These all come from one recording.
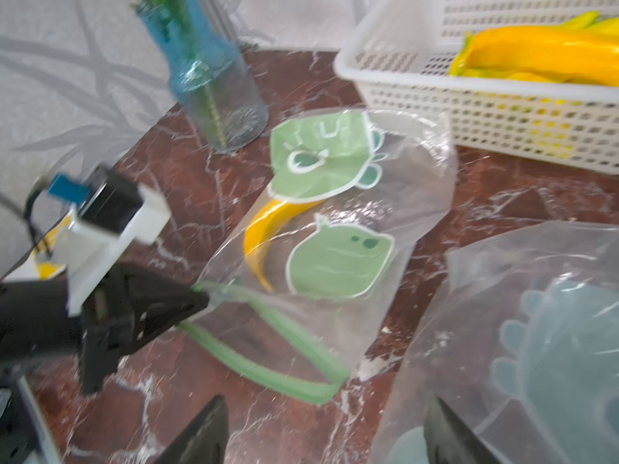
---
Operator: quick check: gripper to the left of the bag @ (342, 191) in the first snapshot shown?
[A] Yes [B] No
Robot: A
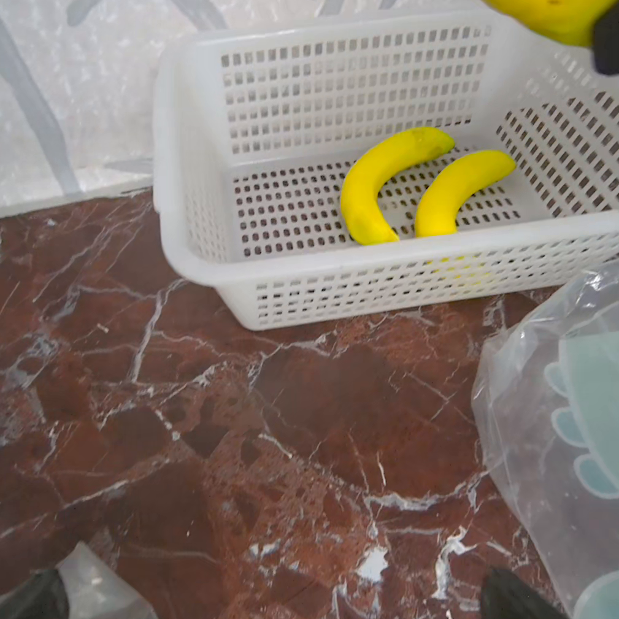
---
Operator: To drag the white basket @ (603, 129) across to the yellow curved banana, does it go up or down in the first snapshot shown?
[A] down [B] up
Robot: A
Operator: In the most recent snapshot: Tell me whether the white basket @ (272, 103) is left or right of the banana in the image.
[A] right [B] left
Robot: B
